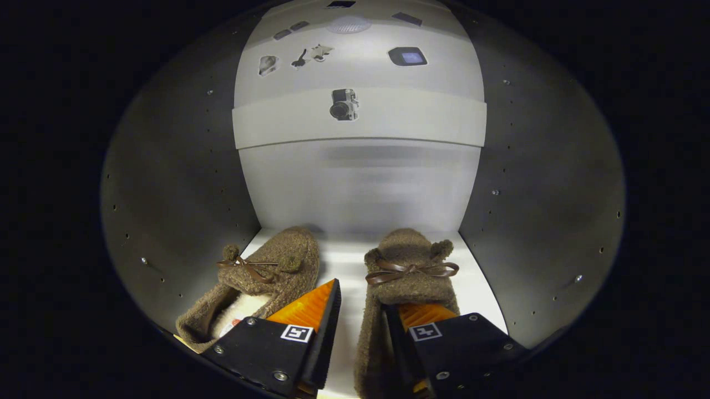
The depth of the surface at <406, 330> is 0.068 metres.
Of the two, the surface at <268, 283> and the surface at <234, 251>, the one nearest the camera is the surface at <268, 283>.
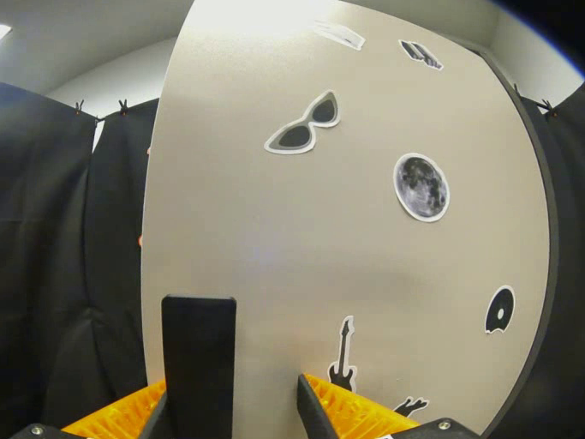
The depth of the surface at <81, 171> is 0.877 metres.
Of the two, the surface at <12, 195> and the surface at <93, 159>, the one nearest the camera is the surface at <12, 195>.
